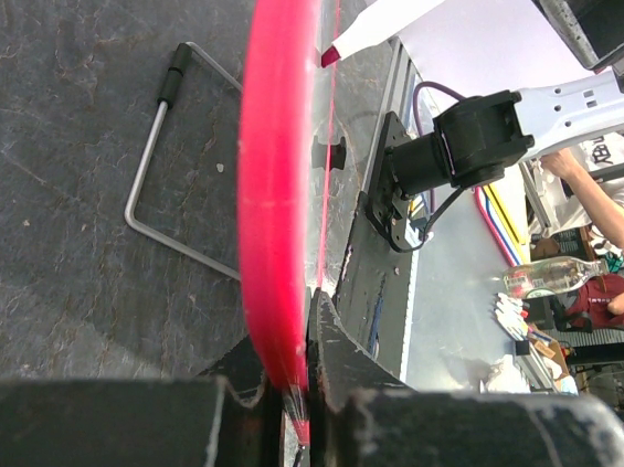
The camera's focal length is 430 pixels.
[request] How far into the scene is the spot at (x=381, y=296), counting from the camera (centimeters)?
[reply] 44.1 cm.
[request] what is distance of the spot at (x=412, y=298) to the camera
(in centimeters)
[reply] 49.7 cm.
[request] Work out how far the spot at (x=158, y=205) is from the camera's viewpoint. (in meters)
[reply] 0.255 m.
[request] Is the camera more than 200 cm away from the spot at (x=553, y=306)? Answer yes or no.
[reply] Yes.
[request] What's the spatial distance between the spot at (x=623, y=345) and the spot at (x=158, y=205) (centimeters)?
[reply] 450.4 cm.
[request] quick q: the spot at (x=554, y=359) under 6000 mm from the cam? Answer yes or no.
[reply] Yes.
